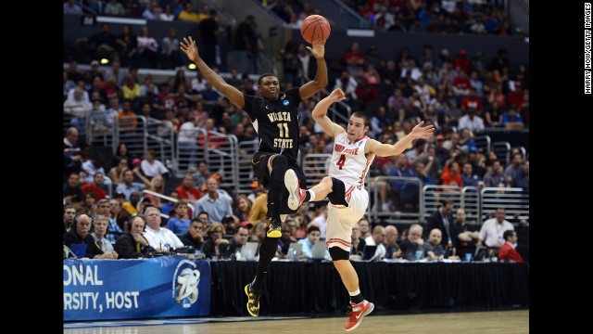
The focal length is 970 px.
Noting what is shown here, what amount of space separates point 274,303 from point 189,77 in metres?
13.0

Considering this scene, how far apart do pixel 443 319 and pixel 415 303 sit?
8.58 ft

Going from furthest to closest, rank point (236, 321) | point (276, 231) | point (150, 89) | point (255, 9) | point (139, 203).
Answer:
point (255, 9) → point (150, 89) → point (139, 203) → point (236, 321) → point (276, 231)

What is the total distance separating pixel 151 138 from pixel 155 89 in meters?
2.26

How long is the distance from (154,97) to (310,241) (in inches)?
358

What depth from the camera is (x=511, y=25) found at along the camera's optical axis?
35812 mm

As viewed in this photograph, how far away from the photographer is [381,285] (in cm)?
1750

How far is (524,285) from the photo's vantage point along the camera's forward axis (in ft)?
65.0

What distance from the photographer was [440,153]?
25.6m

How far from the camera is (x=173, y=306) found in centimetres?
1501

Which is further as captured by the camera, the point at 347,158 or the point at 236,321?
the point at 236,321

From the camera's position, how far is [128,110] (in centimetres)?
2320

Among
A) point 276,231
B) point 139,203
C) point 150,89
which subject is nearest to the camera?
point 276,231

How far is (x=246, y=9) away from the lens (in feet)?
103

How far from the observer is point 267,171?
11.2m

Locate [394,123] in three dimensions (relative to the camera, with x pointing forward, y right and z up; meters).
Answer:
(27.34, 2.75, 1.21)

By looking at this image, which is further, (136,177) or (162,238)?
(136,177)

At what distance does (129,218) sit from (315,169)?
6598mm

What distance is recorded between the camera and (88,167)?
66.6 ft

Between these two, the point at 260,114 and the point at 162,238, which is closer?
the point at 260,114

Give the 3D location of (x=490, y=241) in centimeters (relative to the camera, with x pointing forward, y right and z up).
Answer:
(2083, 416, -160)

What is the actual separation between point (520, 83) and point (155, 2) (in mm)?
12177

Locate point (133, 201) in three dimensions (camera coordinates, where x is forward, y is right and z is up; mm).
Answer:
(18453, -3086, -659)
